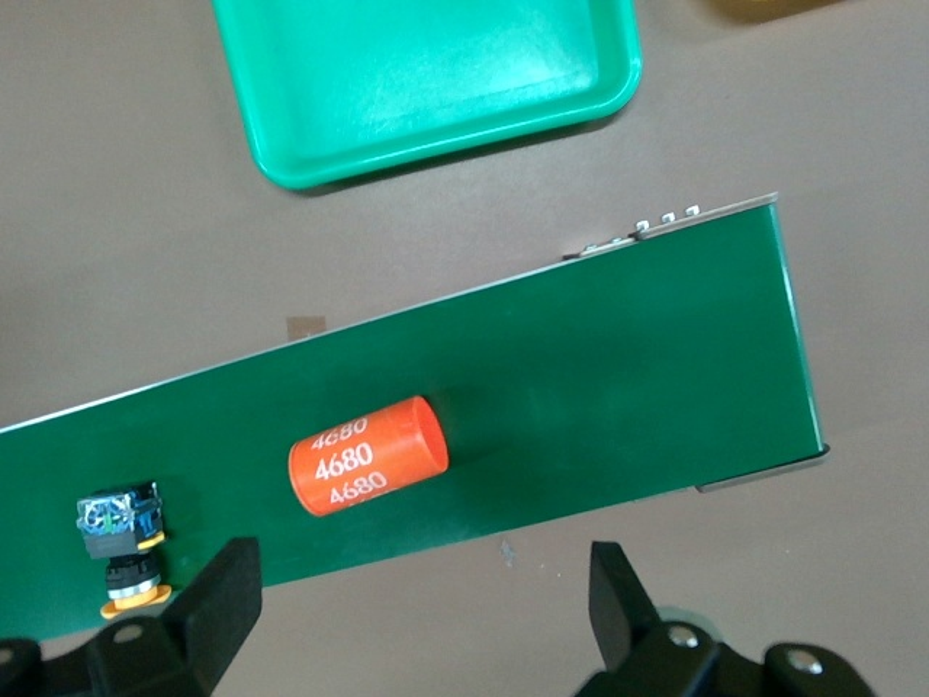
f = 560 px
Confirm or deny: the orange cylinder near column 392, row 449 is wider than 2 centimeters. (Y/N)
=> Y
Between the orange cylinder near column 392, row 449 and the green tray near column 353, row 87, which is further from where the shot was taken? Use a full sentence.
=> Between the green tray near column 353, row 87 and the orange cylinder near column 392, row 449, the one lying at greater depth is the green tray.
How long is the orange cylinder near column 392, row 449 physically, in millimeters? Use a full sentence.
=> Taking its longest dimension, the orange cylinder near column 392, row 449 measures about 87 millimeters.
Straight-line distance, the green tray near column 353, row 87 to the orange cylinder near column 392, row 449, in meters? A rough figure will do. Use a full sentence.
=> distance from the green tray near column 353, row 87 to the orange cylinder near column 392, row 449 is roughly 0.25 meters
